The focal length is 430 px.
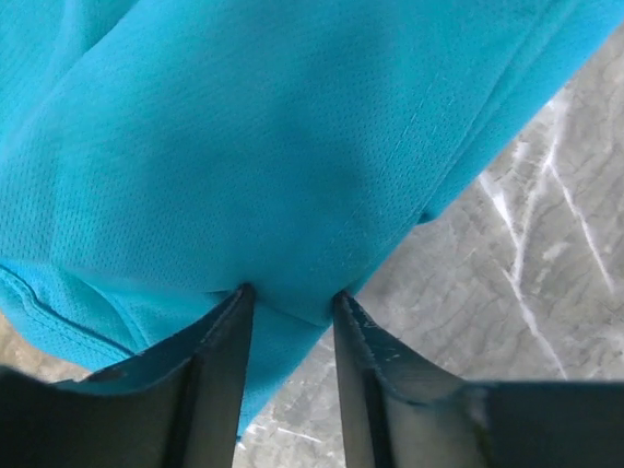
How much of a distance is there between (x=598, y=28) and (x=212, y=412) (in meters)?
0.14

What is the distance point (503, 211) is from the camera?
14.3 centimetres

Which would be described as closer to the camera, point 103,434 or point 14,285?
point 103,434

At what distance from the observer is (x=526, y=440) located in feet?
0.10

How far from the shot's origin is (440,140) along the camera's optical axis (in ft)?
0.41

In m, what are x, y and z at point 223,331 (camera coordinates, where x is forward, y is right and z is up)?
(0.102, -0.021, -0.024)

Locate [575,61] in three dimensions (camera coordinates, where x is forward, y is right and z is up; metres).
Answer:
(0.117, 0.072, 0.047)

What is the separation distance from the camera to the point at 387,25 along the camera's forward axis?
0.370 ft

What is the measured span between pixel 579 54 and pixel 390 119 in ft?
0.17

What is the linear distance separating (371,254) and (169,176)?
0.221 ft

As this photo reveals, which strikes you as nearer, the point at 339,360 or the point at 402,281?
the point at 339,360

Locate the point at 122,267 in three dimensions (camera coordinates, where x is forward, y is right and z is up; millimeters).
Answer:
(133, -59, -10)

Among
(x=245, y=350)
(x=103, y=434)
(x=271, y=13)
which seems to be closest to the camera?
(x=103, y=434)

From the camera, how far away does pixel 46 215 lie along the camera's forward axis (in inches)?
5.01

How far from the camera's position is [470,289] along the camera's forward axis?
0.15 metres

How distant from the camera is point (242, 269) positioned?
0.14 m

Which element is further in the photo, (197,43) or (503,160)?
(503,160)

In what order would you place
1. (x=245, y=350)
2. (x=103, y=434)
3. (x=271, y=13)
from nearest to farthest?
1. (x=103, y=434)
2. (x=271, y=13)
3. (x=245, y=350)

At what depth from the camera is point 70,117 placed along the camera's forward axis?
0.12 metres

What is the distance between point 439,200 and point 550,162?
0.04 meters

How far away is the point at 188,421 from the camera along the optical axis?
75 millimetres

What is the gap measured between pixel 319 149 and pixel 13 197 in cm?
9.2

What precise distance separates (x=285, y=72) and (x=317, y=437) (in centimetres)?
14.8
